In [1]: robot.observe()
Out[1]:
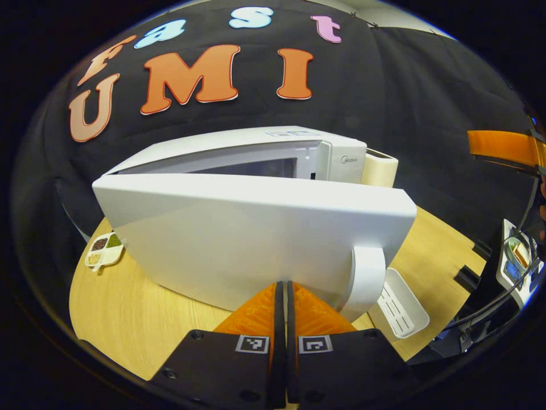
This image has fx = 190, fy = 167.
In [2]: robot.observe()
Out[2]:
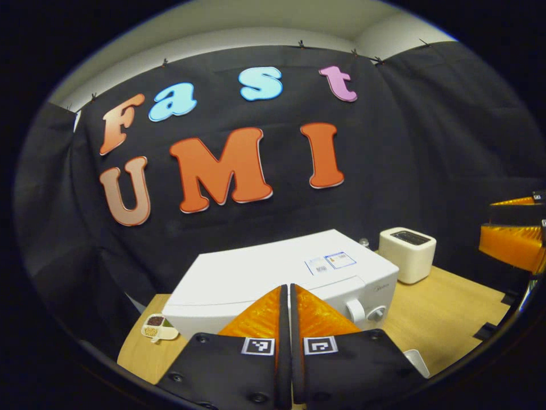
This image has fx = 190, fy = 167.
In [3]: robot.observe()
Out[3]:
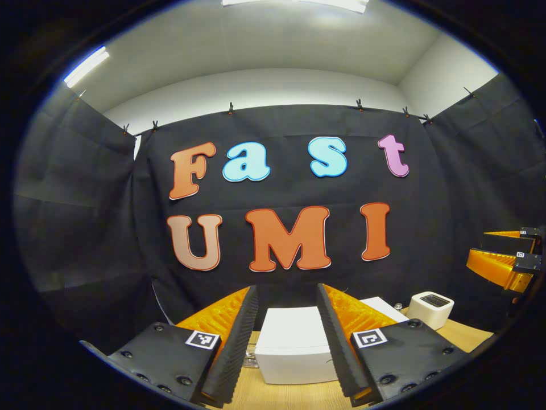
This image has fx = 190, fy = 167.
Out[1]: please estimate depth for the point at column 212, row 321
22.2 centimeters

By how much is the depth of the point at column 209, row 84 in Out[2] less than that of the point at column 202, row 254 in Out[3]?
18.7 centimeters

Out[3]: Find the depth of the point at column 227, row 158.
82.3 centimeters

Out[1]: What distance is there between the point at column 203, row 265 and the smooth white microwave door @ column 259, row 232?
8.6 centimeters

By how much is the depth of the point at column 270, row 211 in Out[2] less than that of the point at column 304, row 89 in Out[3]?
36.5 centimeters

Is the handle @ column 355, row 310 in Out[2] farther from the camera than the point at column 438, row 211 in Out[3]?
no

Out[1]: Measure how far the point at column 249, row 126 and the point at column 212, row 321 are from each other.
68.4 centimeters

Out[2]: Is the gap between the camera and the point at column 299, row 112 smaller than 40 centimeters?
no

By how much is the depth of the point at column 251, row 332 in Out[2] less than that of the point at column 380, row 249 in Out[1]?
2.8 centimeters

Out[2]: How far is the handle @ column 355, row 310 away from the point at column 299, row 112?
73.8 centimeters

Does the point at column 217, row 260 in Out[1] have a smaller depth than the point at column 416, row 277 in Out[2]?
yes

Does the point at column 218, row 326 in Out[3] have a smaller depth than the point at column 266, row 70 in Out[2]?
yes

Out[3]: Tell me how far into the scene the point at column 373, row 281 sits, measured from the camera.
67.3 centimeters

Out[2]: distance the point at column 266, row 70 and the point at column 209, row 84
25.1 centimeters

